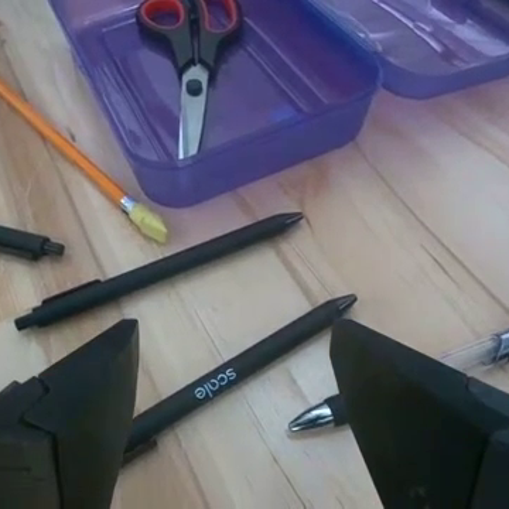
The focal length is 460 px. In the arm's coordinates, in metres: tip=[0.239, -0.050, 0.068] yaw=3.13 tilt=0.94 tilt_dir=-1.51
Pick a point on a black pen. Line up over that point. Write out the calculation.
Black pen: pixel (98, 291)
Spot straight below the gripper: (241, 424)
Offset right in the image ≈ -0.063 m
Offset up in the image ≈ 0.058 m
Image right, in the arm's axes = (cos(yaw), sin(yaw)) = (cos(3.13), sin(3.13)) = (-1.000, 0.012)
Image up, in the arm's axes = (-sin(yaw), cos(yaw)) = (-0.012, -1.000)
Move = offset right * image right + offset up * image up = -0.063 * (-1.000, 0.012) + 0.058 * (-0.012, -1.000) = (0.062, -0.059) m
New position = tip + move = (0.239, -0.050) + (0.062, -0.059) = (0.301, -0.109) m
Length of the move = sqrt(0.062^2 + (-0.059)^2) = 0.086 m
Lined up to begin with (within 0.02 m)? 0.086 >= 0.02, so no
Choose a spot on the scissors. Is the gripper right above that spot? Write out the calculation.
Scissors: pixel (198, 41)
Spot straight below the gripper: (241, 424)
Offset right in the image ≈ -0.016 m
Offset up in the image ≈ 0.242 m
Image right, in the arm's axes = (cos(yaw), sin(yaw)) = (cos(3.13), sin(3.13)) = (-1.000, 0.012)
Image up, in the arm's axes = (-sin(yaw), cos(yaw)) = (-0.012, -1.000)
Move = offset right * image right + offset up * image up = -0.016 * (-1.000, 0.012) + 0.242 * (-0.012, -1.000) = (0.013, -0.242) m
New position = tip + move = (0.239, -0.050) + (0.013, -0.242) = (0.252, -0.292) m
Length of the move = sqrt(0.013^2 + (-0.242)^2) = 0.242 m
Lined up (within 0.02 m)? 0.242 >= 0.02, so no
